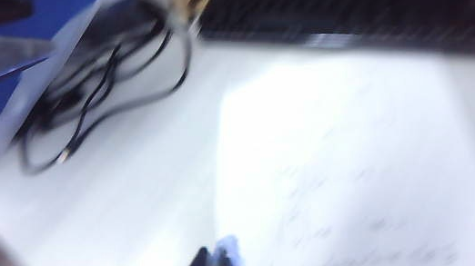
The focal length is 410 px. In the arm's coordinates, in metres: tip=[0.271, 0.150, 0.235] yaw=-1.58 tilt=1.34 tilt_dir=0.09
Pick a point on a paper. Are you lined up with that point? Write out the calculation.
Paper: pixel (359, 205)
Where the gripper would land if lowered straight down: below the image
Gap right in the image ≈ 0.011 m
Gap up in the image ≈ 0.118 m
Image right, in the arm's axes = (cos(yaw), sin(yaw)) = (cos(-1.58), sin(-1.58)) = (-0.009, -1.000)
Image up, in the arm's axes = (-sin(yaw), cos(yaw)) = (1.000, -0.009)
Move = gap right × image right + gap up × image up = 0.011 × (-0.009, -1.000) + 0.118 × (1.000, -0.009) = (0.118, -0.012) m
Target = tip + move = (0.271, 0.150) + (0.118, -0.012) = (0.389, 0.138) m
Distance to move = √(0.118² + (-0.012)²) = 0.119 m
Lined up (within 0.02 m)? 0.119 ≥ 0.02, so no
